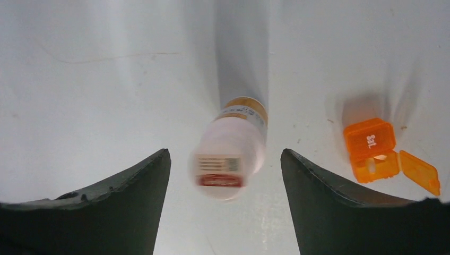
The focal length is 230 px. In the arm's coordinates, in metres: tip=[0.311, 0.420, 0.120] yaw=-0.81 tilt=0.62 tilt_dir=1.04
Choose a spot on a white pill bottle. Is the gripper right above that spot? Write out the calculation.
White pill bottle: pixel (228, 154)
Going straight down, the gripper lands at: (226, 154)
Offset right in the picture ~ 0.003 m
Offset up in the picture ~ 0.004 m
Picture right, in the arm's axes = (cos(yaw), sin(yaw)) = (cos(-0.81), sin(-0.81)) = (0.689, -0.724)
Picture up, in the arm's axes = (-sin(yaw), cos(yaw)) = (0.724, 0.689)
Move = offset right * picture right + offset up * picture up = 0.003 * (0.689, -0.724) + 0.004 * (0.724, 0.689) = (0.005, 0.001) m
New position = tip + move = (0.311, 0.420) + (0.005, 0.001) = (0.316, 0.421) m
Distance to move = sqrt(0.005**2 + 0.001**2) = 0.005 m
Lined up (within 0.02 m)? 0.005 < 0.02, so yes
